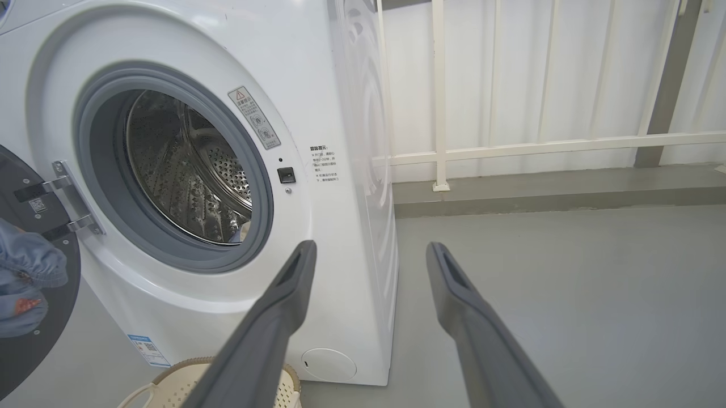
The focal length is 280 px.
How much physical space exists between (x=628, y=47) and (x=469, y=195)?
0.68 metres

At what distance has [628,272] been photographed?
0.70 meters

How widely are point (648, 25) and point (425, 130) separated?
2.444ft

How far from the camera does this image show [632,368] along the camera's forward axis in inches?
19.32

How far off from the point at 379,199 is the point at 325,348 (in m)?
0.29

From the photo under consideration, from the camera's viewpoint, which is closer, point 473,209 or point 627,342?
point 627,342

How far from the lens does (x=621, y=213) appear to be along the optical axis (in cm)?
92.4

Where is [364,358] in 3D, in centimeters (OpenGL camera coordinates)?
(0.2, -28.3, -49.3)

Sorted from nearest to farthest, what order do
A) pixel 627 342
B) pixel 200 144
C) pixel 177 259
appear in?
pixel 177 259, pixel 627 342, pixel 200 144

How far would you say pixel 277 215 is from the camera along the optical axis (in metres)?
0.41

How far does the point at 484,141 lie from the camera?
3.415 ft

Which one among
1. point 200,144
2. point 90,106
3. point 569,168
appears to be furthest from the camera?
point 569,168

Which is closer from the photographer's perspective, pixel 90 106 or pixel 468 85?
pixel 90 106

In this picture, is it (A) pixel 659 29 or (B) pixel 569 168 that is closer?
(A) pixel 659 29

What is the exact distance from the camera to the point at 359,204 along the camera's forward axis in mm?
368

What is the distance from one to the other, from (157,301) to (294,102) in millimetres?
478

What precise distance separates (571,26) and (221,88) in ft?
3.46

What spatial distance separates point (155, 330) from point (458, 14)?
1191mm

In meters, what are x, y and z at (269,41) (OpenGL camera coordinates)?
(-0.100, 0.170, -0.288)

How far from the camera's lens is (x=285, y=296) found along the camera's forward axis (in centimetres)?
7.1

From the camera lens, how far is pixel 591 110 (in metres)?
0.94

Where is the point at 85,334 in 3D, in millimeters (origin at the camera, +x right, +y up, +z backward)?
(-826, -393, -769)

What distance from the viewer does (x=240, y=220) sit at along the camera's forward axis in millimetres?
669
